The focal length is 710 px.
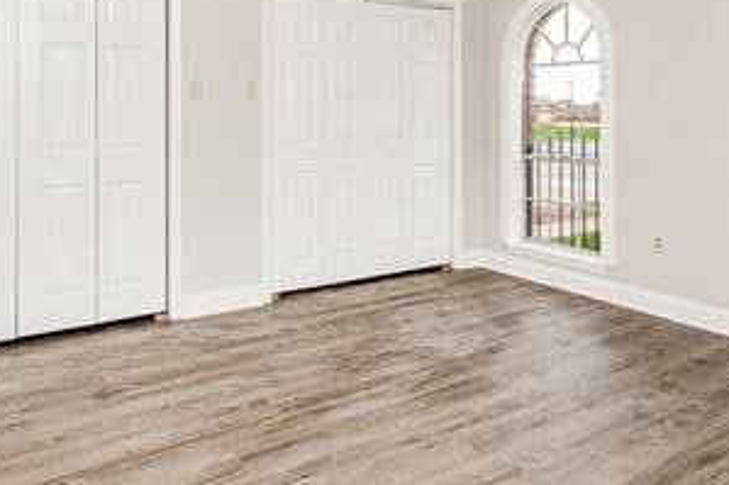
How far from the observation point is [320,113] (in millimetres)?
5093

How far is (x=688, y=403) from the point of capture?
3177 mm

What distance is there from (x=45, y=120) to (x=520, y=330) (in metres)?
2.99

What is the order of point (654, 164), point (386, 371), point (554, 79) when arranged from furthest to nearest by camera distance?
point (554, 79), point (654, 164), point (386, 371)

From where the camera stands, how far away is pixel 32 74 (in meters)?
4.13

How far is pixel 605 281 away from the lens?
15.8 feet

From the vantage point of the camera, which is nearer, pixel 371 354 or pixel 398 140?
pixel 371 354

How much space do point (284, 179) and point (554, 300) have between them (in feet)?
6.75

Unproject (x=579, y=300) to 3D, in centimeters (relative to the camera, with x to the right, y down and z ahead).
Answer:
(149, 39, 484)

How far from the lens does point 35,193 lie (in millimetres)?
4265

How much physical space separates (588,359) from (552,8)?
9.16 feet

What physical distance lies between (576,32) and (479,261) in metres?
2.04

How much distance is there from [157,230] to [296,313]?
40.0 inches

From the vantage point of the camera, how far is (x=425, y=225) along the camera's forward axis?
18.7 ft

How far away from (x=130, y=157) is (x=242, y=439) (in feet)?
7.03

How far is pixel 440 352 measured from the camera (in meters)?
3.96

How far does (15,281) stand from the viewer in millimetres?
4316

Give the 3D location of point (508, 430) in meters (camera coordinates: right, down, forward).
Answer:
(0.61, 0.76, 3.02)

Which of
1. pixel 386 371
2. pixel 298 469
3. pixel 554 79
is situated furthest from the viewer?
pixel 554 79

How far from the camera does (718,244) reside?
406 cm

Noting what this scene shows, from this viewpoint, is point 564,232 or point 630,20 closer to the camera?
point 630,20

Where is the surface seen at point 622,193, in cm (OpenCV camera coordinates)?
(177, -33, 465)

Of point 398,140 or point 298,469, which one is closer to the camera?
point 298,469
